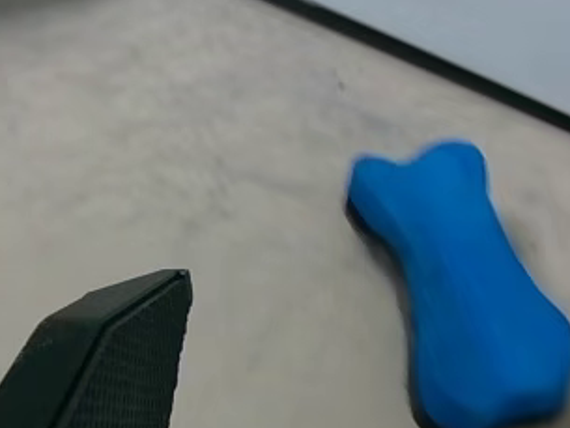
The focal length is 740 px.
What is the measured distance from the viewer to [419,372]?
0.473 feet

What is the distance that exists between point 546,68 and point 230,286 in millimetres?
118

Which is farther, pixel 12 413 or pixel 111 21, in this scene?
pixel 111 21

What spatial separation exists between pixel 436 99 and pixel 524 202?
49 mm

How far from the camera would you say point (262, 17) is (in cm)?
25.7

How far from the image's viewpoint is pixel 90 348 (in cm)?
7.4

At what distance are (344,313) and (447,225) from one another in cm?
3.0

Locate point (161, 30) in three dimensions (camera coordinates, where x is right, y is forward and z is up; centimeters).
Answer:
(-4.0, 24.7, 6.0)

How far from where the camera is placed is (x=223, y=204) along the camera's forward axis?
190 mm

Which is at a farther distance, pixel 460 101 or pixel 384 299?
pixel 460 101

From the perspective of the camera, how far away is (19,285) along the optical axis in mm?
166

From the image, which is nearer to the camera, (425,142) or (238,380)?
(238,380)

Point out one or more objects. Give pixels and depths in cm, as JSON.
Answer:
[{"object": "eraser", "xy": [464, 286], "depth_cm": 14.9}]

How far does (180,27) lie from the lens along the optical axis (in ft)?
0.82

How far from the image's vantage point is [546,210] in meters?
0.20

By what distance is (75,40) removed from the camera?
23.9 cm

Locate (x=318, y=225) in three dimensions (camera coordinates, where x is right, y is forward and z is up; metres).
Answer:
(0.009, 0.186, -0.003)

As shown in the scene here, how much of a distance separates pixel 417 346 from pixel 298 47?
0.423 ft
